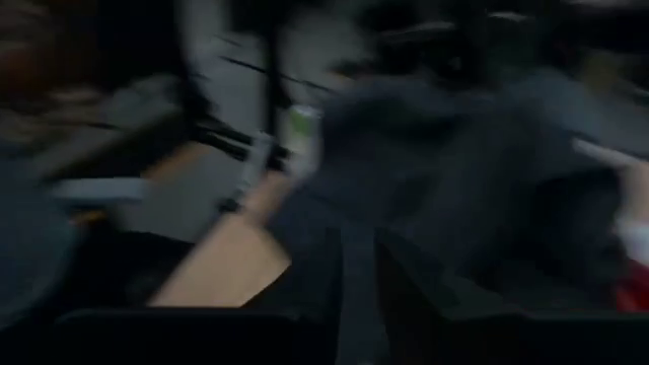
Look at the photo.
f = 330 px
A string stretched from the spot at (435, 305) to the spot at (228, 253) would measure 674 millimetres.
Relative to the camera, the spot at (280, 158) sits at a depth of 840 millimetres.
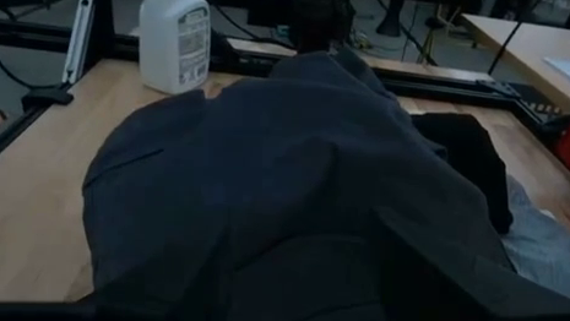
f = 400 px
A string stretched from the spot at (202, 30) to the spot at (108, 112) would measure 180 millimetres.
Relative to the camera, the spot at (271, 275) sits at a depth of 174 millimetres.
